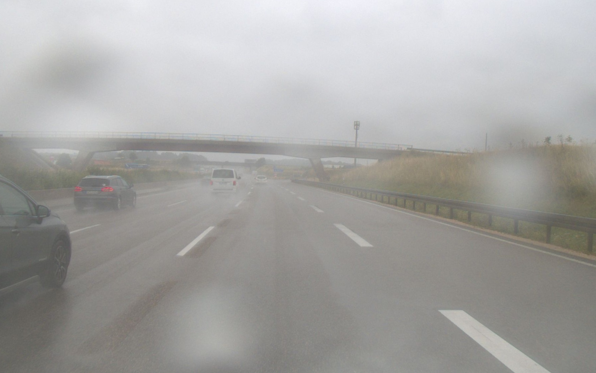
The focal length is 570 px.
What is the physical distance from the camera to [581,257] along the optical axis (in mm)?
11373

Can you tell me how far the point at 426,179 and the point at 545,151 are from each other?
13514 mm

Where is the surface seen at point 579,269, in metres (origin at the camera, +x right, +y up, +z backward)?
(4.79, -1.35, -9.82)

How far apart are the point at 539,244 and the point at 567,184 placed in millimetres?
11123

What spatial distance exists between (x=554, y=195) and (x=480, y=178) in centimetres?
858

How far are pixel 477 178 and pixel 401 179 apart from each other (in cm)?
1691

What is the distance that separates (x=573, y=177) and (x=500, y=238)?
996cm

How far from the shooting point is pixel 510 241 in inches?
565

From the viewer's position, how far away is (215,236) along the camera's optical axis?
14443 mm

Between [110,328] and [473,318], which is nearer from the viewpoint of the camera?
[110,328]

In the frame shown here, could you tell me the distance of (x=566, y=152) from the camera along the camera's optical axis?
27.5 m

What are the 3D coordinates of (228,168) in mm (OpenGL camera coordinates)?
(-4713, 1187, -38708)

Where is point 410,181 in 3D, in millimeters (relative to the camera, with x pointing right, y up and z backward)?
(9295, 404, -47485)

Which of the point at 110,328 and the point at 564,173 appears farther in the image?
the point at 564,173

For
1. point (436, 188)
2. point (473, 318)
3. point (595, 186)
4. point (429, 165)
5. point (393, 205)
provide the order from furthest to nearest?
1. point (429, 165)
2. point (436, 188)
3. point (393, 205)
4. point (595, 186)
5. point (473, 318)

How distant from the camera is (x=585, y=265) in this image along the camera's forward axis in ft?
33.4

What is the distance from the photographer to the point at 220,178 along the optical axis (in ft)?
127

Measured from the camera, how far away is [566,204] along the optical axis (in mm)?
21589

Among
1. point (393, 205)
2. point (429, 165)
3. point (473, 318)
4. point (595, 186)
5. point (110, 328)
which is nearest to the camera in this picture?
point (110, 328)

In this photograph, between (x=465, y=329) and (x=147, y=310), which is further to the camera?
(x=147, y=310)

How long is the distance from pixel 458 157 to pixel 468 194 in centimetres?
1259

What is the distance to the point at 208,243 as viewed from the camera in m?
12.9

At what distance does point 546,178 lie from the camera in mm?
25215
